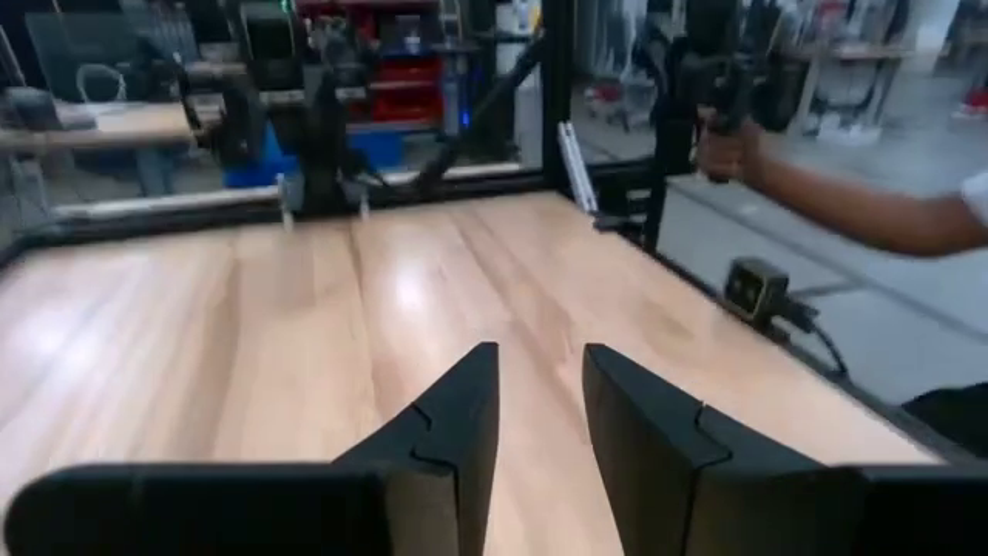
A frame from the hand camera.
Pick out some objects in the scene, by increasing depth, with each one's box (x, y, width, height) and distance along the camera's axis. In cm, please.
black square camera: [724, 258, 65, 68], 45.9 cm
wooden desk: [0, 193, 936, 363], 46.1 cm
computer monitor: [238, 2, 69, 89], 50.8 cm

